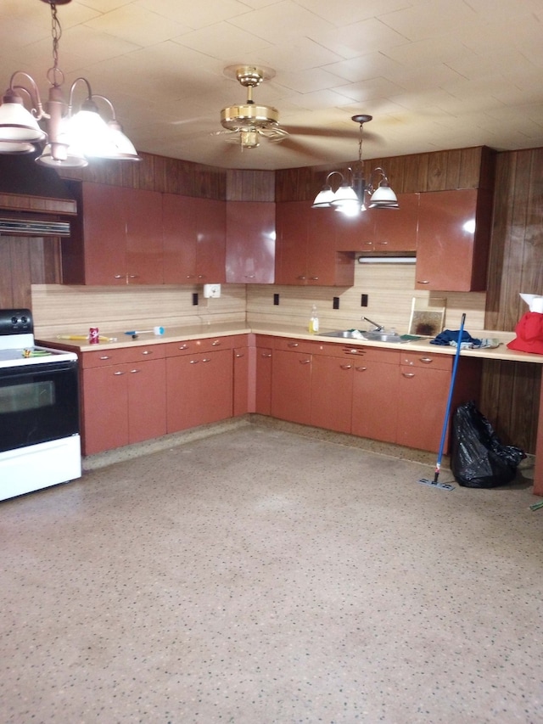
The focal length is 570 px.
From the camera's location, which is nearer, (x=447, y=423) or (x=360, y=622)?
(x=360, y=622)

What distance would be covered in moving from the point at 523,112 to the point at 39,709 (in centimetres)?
385

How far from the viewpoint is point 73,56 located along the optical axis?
269 centimetres

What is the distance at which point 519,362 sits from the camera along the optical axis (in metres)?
4.53

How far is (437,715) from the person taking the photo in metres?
1.99

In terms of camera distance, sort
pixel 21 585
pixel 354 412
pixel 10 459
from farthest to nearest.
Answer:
pixel 354 412 > pixel 10 459 > pixel 21 585

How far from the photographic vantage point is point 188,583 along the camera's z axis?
2.80 meters

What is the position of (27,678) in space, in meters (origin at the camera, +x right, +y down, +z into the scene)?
(-0.91, 1.19, 2.15)

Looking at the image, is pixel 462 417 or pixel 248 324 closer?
pixel 462 417

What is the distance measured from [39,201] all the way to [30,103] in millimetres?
605

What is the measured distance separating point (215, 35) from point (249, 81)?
0.50m

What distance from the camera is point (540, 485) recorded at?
153 inches

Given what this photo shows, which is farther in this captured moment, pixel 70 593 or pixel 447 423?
pixel 447 423

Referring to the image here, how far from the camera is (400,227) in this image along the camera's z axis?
15.7 ft

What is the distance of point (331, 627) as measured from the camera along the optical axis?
8.13 ft

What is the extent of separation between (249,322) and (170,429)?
68.9 inches

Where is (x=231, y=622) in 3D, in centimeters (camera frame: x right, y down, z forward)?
(-18, 113, 250)

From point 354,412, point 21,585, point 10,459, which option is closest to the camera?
point 21,585

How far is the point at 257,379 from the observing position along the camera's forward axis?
5.52 m

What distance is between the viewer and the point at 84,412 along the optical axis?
4191 millimetres

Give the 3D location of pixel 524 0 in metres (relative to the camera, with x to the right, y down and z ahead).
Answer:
(0.92, -1.31, 2.08)

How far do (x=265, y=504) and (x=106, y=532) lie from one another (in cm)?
100

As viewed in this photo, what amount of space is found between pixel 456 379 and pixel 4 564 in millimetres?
3215
